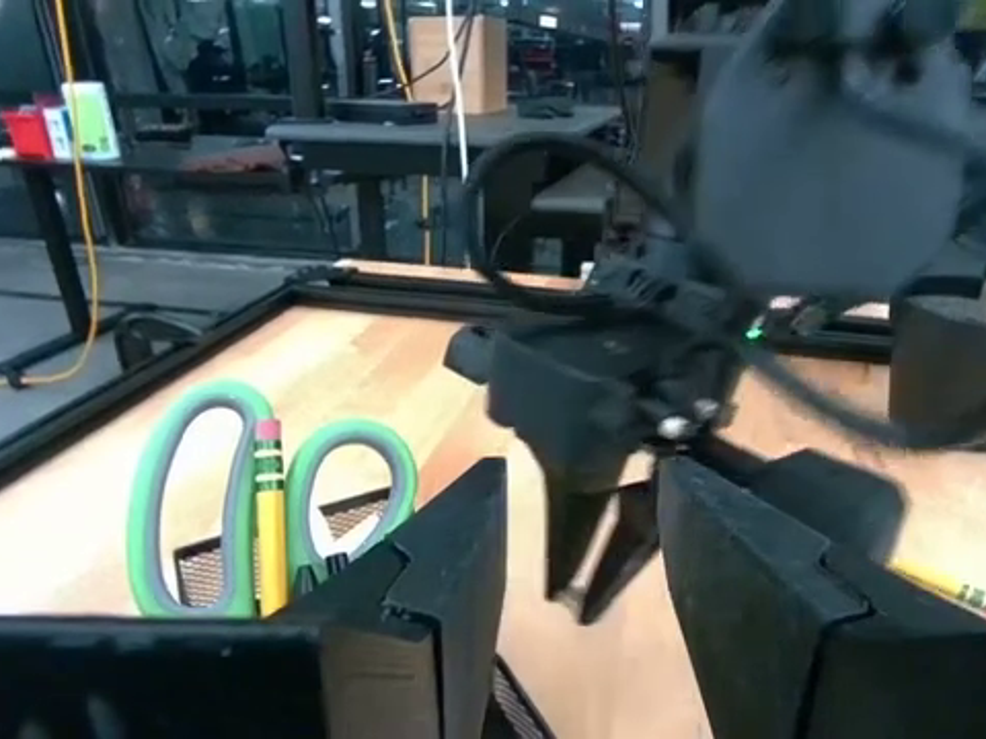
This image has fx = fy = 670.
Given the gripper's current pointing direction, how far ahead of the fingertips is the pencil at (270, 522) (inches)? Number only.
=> 2.3
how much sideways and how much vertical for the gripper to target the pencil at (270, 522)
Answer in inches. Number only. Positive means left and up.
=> [3.1, -1.7]
